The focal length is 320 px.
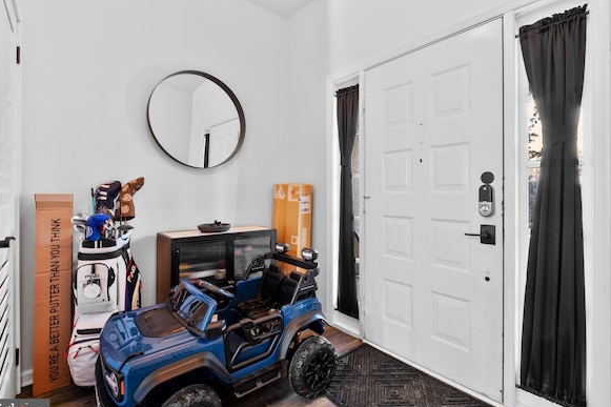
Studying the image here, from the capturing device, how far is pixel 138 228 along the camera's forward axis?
8.31 feet

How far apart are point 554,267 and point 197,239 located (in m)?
2.30

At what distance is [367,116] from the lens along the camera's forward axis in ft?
8.36

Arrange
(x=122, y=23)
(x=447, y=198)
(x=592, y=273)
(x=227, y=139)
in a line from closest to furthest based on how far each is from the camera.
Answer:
(x=592, y=273) → (x=447, y=198) → (x=122, y=23) → (x=227, y=139)

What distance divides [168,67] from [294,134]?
4.24 ft

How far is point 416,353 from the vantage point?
224 cm

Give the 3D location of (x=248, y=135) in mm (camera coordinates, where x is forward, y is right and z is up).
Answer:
(3147, -557, 675)

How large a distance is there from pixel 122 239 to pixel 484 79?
95.2 inches

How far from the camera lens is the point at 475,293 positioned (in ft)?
6.29

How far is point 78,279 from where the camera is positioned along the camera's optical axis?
1.92 metres

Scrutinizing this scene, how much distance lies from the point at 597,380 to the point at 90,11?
374 cm

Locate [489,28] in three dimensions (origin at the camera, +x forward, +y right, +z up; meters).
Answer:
(1.82, 1.08, 1.02)

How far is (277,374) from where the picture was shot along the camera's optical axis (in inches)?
72.9

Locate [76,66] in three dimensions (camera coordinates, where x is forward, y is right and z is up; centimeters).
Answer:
(226, -160, 96)

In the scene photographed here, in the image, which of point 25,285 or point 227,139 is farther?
point 227,139

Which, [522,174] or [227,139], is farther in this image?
[227,139]

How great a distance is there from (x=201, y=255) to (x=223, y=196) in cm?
63

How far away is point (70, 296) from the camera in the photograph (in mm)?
2066

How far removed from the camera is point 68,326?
6.79ft

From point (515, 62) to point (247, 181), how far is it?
7.54 feet

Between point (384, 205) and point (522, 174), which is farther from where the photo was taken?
point (384, 205)

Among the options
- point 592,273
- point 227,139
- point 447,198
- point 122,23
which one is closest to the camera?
point 592,273

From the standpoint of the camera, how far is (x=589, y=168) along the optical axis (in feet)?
5.00
